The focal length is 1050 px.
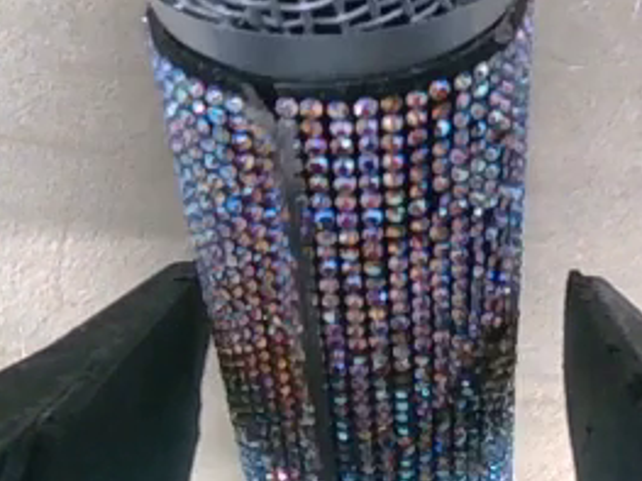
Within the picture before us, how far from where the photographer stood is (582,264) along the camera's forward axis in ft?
0.57

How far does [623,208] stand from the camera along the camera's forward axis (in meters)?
0.17

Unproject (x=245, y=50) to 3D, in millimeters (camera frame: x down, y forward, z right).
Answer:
(-17, 92, -6)

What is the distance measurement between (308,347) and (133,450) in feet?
0.07

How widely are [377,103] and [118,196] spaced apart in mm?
71

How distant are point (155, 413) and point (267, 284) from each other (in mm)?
22

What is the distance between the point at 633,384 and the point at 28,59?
0.286 feet

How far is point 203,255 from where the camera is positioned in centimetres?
11.9

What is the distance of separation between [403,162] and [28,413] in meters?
0.04

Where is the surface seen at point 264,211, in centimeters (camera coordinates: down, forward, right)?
(-0.3, 10.5, -0.5)

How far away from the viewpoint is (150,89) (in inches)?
5.66

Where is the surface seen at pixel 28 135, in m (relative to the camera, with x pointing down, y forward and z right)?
(-0.015, 0.148, -0.039)

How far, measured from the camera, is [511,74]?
10.0 centimetres

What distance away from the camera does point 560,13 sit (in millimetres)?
139

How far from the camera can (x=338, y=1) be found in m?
0.09

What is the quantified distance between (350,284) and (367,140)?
0.061 ft

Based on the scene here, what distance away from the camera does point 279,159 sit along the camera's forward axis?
0.10 m

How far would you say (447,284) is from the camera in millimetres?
113
